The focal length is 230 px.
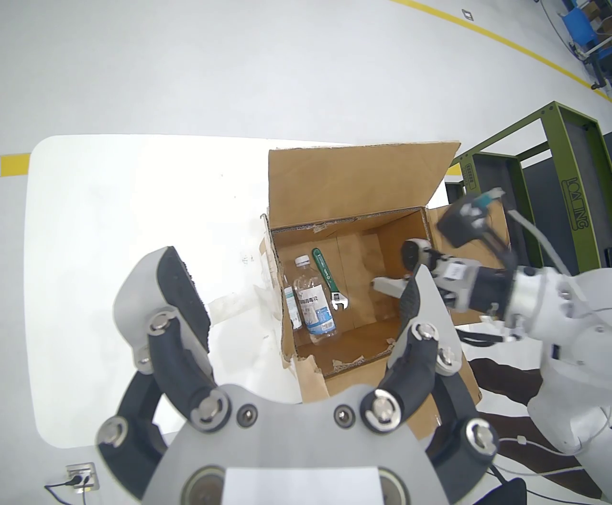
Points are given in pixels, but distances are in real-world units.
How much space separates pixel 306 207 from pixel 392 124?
1482 mm

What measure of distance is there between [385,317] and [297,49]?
5.249 feet

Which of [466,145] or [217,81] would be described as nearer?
[217,81]

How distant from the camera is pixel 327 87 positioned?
1342 millimetres

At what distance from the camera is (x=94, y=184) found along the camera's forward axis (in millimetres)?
426

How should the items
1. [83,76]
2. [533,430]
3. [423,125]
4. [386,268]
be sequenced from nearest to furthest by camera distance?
[386,268]
[533,430]
[83,76]
[423,125]

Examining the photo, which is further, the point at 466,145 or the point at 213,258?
the point at 466,145

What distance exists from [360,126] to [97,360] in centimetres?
157.2

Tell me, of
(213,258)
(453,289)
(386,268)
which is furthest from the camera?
(386,268)

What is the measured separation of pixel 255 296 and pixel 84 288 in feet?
1.039

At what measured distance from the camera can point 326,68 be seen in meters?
1.358

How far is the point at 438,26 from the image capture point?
68.67 inches

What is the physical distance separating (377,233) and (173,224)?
0.464 metres

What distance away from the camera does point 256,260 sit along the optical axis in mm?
495

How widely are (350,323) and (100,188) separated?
1.943 ft

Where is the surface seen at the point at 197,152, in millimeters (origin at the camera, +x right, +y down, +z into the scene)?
(-219, -222, 487)

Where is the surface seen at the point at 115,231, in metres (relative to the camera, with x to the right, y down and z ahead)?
(-0.354, -0.046, 0.427)

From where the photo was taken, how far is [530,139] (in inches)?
72.14

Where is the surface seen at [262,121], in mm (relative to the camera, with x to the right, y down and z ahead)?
(-189, -709, 1196)

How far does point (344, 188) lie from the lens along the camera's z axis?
0.332 metres

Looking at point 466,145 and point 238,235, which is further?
point 466,145

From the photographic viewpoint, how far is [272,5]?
131.2 cm

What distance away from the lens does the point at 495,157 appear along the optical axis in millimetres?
1008
